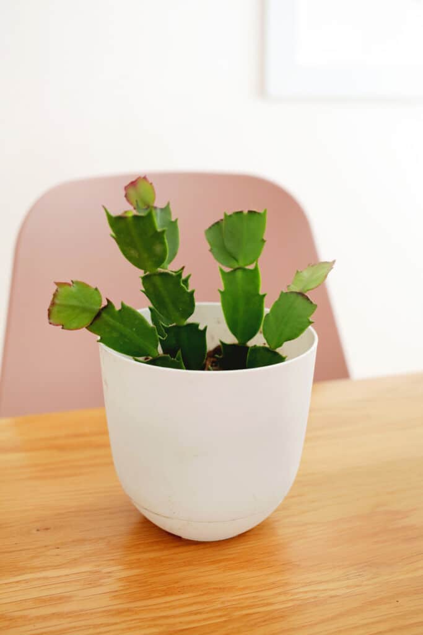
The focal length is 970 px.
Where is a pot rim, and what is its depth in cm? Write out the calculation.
Position in the image: (217, 373)
Opposite edges: (100, 346), (316, 346)
Span in pixels = 316 - 100 = 216 px
True span ≈ 12.1 cm
Depth = focal length × true span / span in pixels = 970 × 12.1 / 216 = 54.3 cm
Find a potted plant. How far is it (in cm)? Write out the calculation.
Position in the image: (200, 373)
Opposite edges: (144, 177), (228, 535)
Span in pixels = √((228 - 144)² + (535 - 177)²) = 368 px
True span ≈ 20.1 cm
Depth = focal length × true span / span in pixels = 970 × 20.1 / 368 = 53.0 cm
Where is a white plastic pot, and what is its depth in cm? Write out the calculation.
Position in the image: (208, 434)
Opposite edges: (118, 476), (311, 387)
Span in pixels = √((311 - 118)² + (476 - 387)²) = 213 px
True span ≈ 11.7 cm
Depth = focal length × true span / span in pixels = 970 × 11.7 / 213 = 53.3 cm
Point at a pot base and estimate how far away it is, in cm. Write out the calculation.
Position in the image: (204, 527)
Opposite edges: (136, 508), (269, 514)
Span in pixels = √((269 - 136)² + (514 - 508)²) = 133 px
True span ≈ 7.6 cm
Depth = focal length × true span / span in pixels = 970 × 7.6 / 133 = 55.4 cm
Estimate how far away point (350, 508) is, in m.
0.598
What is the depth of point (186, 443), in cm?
52.3
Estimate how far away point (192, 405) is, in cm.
51.4
